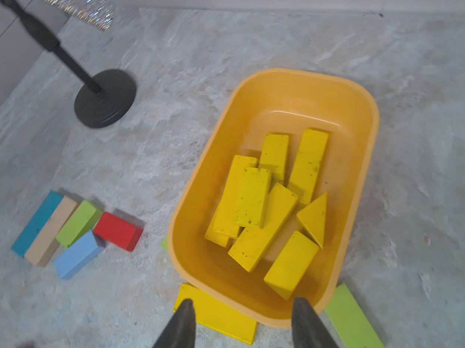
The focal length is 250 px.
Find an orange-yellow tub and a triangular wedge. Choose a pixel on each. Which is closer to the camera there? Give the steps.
Orange-yellow tub: pixel (298, 73), depth ~ 30.2 cm
Triangular wedge: pixel (315, 217), depth ~ 26.2 cm
Comparison: 26.2 < 30.2
Closer: triangular wedge
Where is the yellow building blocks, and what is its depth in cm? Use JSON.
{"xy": [259, 207], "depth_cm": 26.5}
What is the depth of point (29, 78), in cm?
55.0
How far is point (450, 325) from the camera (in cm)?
22.7
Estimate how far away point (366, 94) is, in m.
0.264
